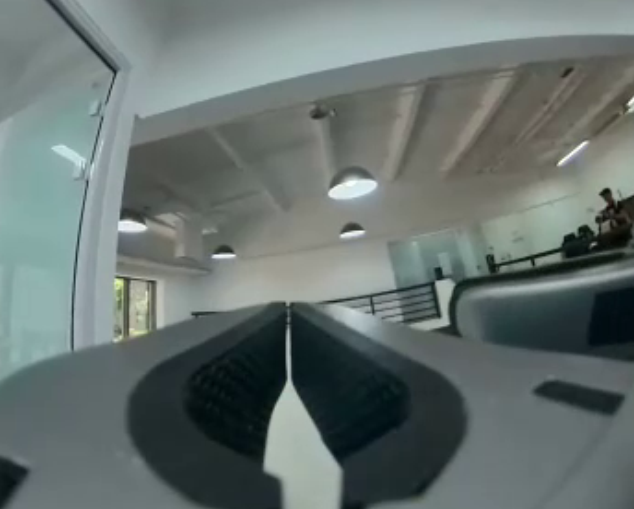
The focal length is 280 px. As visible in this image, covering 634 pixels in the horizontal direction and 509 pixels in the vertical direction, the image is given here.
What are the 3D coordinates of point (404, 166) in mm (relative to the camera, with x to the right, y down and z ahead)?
(1823, -1712, 5388)

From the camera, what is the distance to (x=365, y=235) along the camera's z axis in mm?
5535

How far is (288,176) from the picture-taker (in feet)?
15.956

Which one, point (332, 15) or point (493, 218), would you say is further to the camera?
point (493, 218)

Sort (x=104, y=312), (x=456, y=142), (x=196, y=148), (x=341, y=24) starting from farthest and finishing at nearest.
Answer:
(x=456, y=142) → (x=196, y=148) → (x=341, y=24) → (x=104, y=312)

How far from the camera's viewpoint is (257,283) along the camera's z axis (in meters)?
5.598

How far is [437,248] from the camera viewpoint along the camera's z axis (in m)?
5.552

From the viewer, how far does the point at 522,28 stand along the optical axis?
933 mm

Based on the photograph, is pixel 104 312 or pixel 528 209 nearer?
pixel 104 312

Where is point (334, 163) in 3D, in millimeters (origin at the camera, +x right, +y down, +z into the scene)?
(336, -1628, 4843)

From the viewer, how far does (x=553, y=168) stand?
5304mm

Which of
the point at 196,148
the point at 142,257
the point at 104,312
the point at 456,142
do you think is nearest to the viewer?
the point at 104,312

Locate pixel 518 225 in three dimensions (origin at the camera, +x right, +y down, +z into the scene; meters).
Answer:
(4.371, -0.369, 5.456)

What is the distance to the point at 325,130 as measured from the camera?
12.232 feet

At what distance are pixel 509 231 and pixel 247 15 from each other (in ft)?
20.741

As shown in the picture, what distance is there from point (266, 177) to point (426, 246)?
3438mm

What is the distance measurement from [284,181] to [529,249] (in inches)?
211.73

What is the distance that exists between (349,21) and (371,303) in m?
4.904

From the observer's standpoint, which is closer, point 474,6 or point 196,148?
point 474,6

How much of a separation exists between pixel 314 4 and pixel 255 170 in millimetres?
3385

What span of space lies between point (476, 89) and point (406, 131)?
1.293m

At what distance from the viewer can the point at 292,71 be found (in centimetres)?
105.5

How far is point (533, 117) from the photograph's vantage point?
3951mm
